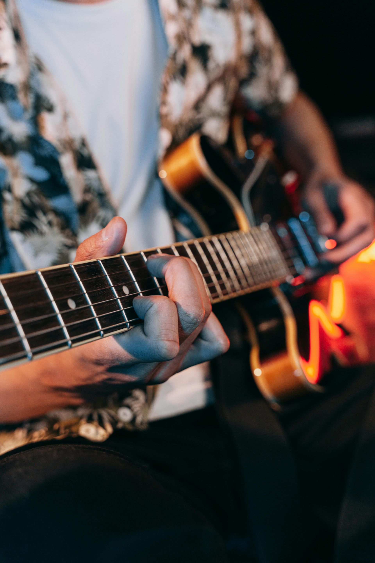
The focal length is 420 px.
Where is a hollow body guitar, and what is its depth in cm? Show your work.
Position in the image: (276, 307)
Endpoints: (207, 138), (321, 390)
Size in the image = √((321 - 207)² + (390 - 138)²) = 277 px
Physical size ≈ 27.0 cm
Distance = focal length × physical size / size in the image = 420 × 27.0 / 277 = 40.9 cm
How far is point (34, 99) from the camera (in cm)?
31.8
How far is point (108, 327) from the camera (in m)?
0.23
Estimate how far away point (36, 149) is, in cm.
31.6
